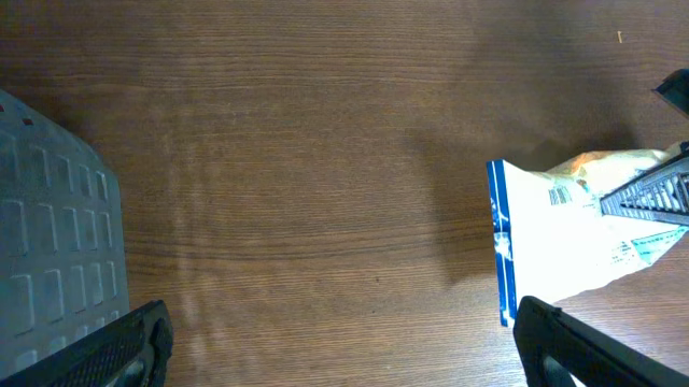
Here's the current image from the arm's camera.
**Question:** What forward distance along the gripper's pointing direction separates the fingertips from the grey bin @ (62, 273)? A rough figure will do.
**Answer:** Still 10 centimeters.

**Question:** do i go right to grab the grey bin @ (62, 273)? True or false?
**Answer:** False.

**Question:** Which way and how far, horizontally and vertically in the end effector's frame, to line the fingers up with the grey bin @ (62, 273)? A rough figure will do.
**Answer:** Shift 17 centimeters left and 7 centimeters down.

